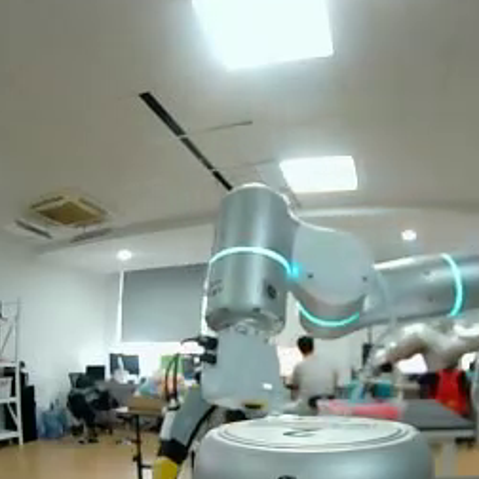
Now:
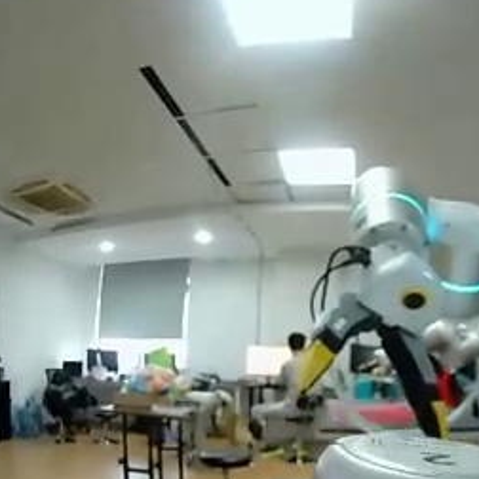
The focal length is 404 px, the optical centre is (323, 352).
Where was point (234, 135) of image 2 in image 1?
[235, 150]
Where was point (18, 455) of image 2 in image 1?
[42, 455]
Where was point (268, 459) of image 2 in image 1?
hidden
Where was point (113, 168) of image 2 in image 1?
[124, 183]
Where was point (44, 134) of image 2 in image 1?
[56, 155]
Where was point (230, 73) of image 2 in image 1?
[225, 93]
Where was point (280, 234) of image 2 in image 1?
hidden
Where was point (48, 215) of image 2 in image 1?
[66, 228]
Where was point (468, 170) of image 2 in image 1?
[467, 171]
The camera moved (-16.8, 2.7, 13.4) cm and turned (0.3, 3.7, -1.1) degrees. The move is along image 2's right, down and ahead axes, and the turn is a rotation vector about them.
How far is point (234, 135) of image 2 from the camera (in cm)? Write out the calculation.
Same point in image 1: (235, 150)
Lens distortion: too large to triangulate
Estimated depth ≈ 261.8 cm
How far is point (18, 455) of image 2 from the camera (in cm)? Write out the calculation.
Same point in image 1: (42, 455)
Lens distortion: too large to triangulate
Estimated depth ≈ 307.6 cm
